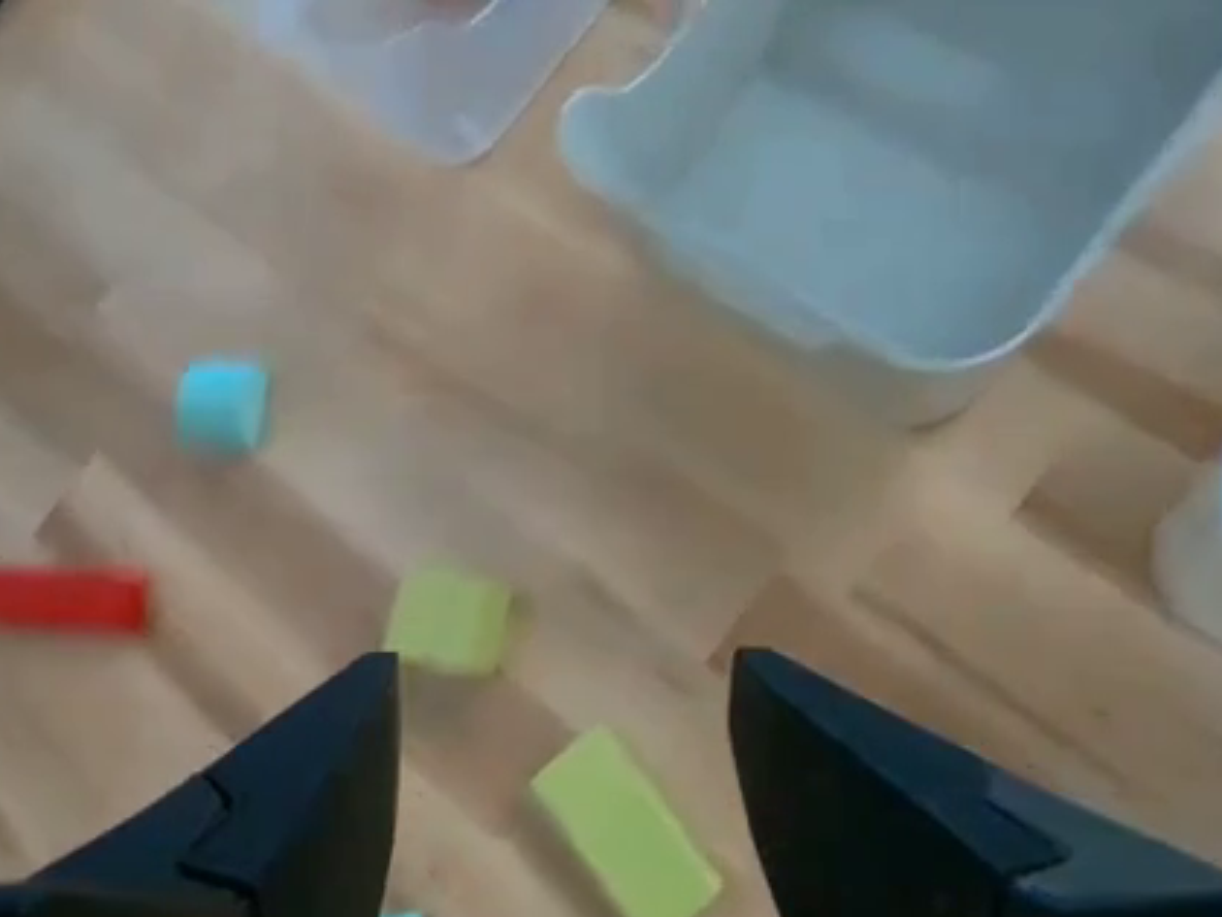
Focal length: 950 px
Judging by the image, how wide do you think the teal cube at [222, 403] is? Round it.
4 centimetres
Tell me the distance between the teal cube at [222, 403] and the yellow-green bar at [621, 836]. Round it.
22 centimetres
Does a 6.8 centimetres opening suffice to grasp the yellow-green cube at [449, 618] across its width? (yes/no)
yes
